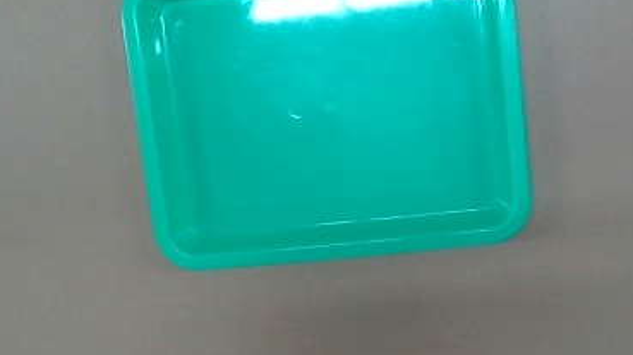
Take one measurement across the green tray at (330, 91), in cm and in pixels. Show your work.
True span ≈ 34.0 cm
Edge pixels: (138, 122), (520, 82)
Apparent span = √((520 - 138)² + (122 - 82)²) = 384 px
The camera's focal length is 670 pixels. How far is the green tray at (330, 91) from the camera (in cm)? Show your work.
Distance from the camera = focal length × true span / apparent span = 670 × 34.0 / 384 = 59.3 cm
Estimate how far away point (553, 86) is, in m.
0.588
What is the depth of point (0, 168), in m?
0.639
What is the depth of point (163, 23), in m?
0.608
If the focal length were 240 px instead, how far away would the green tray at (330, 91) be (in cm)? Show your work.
Distance from the camera = focal length × true span / apparent span = 240 × 34.0 / 384 = 21.2 cm
